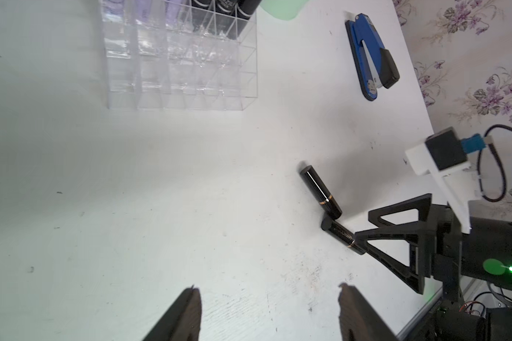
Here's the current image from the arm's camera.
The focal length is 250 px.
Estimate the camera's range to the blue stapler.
17.9 inches

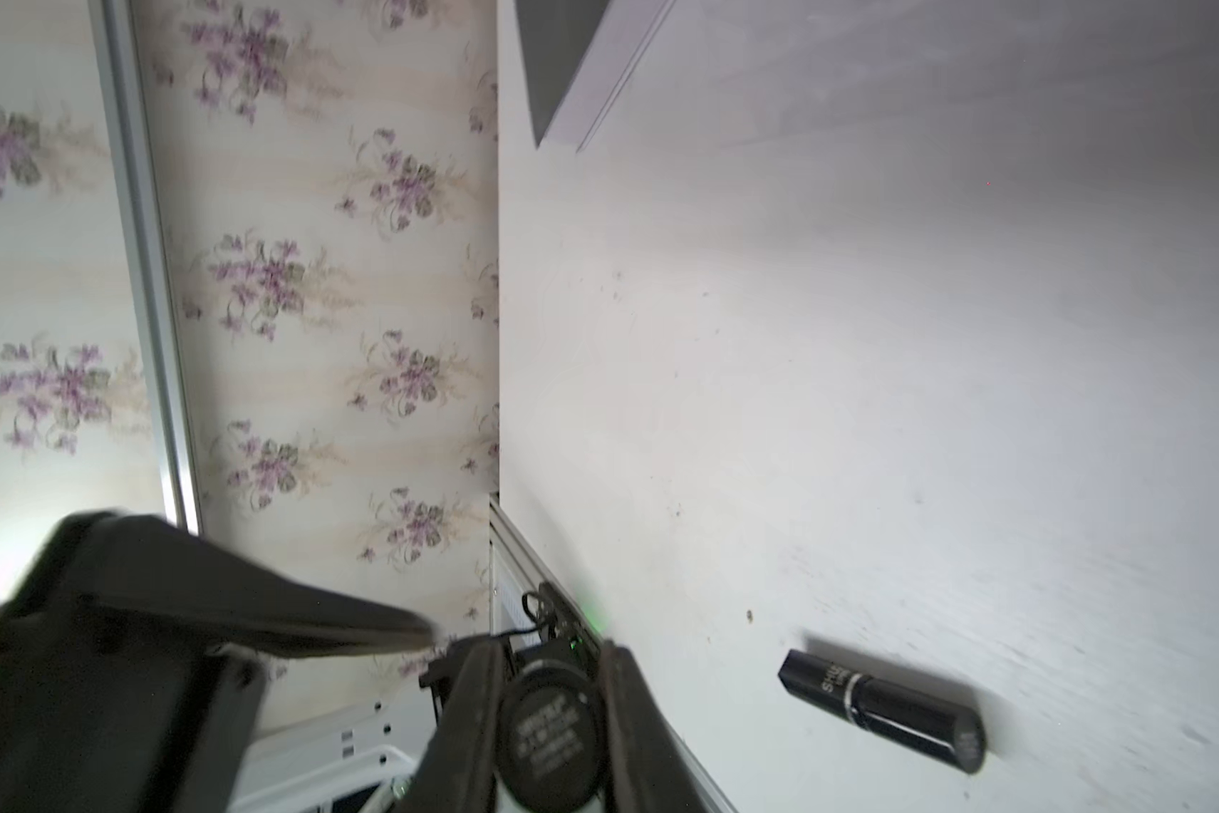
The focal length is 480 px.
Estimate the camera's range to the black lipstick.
7.2 inches

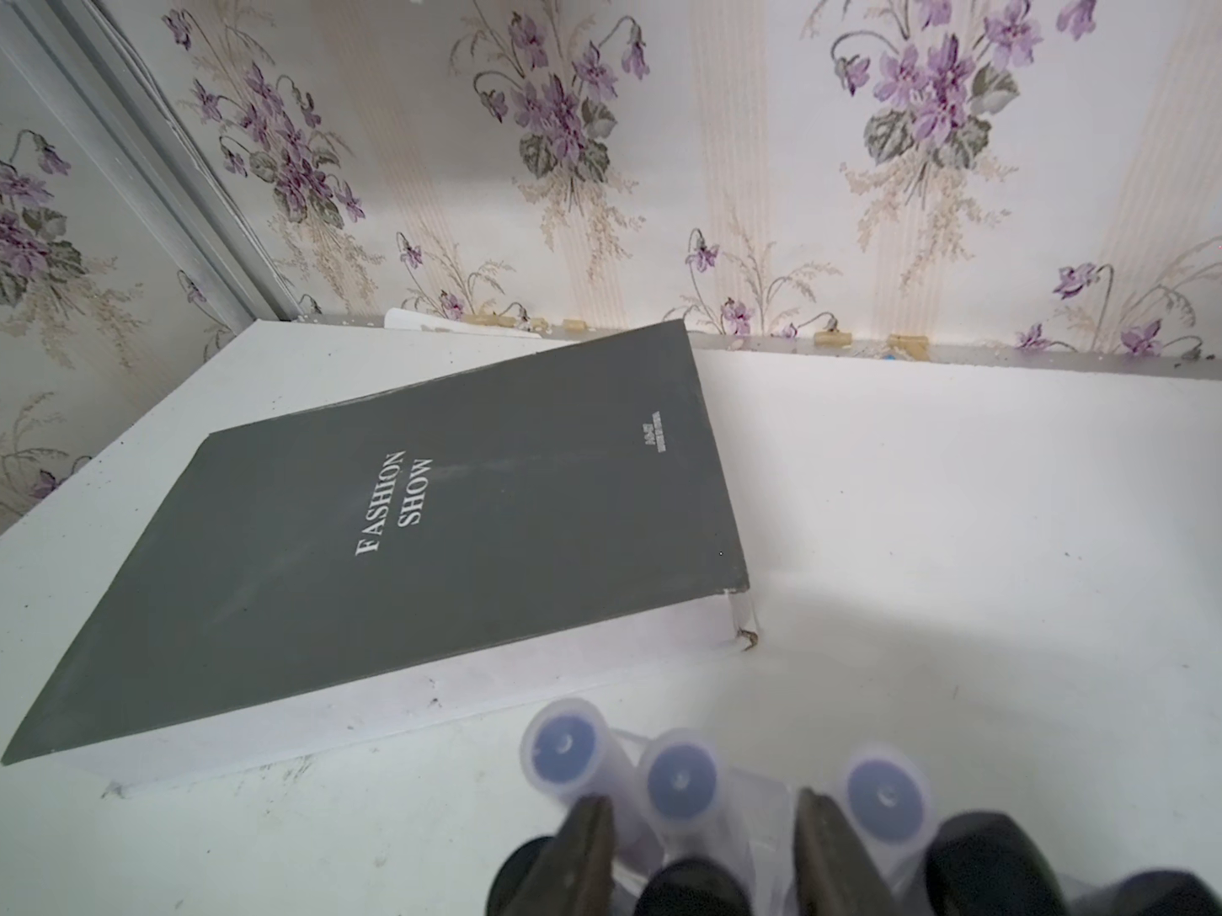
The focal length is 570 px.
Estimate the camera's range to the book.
9.1 inches

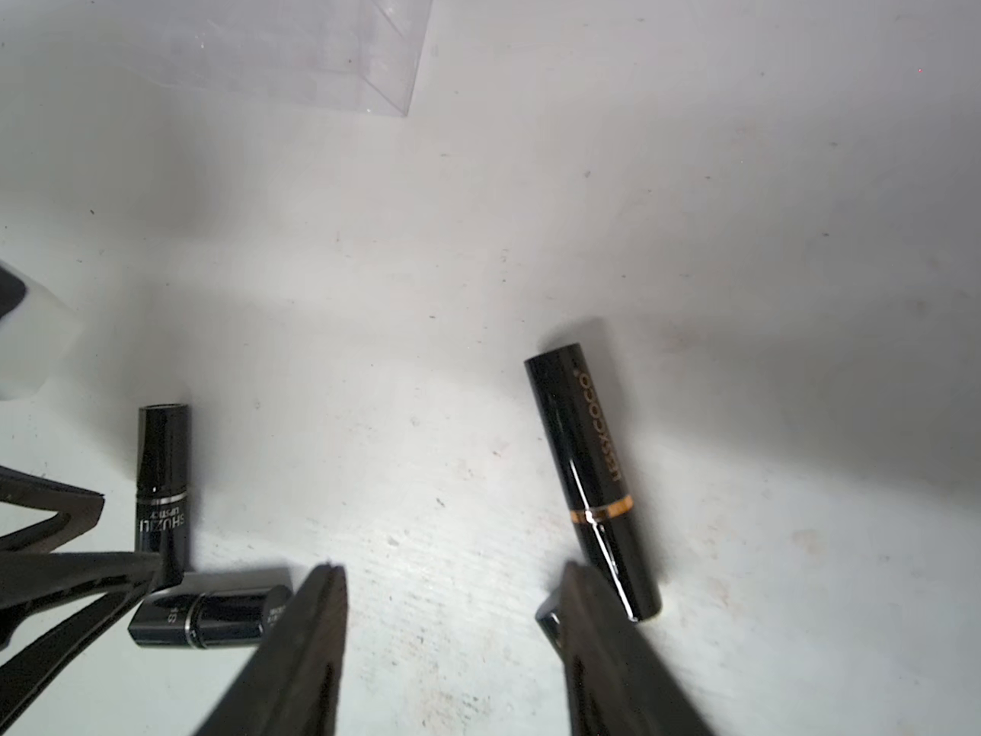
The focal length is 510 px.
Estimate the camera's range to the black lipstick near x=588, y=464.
6.3 inches

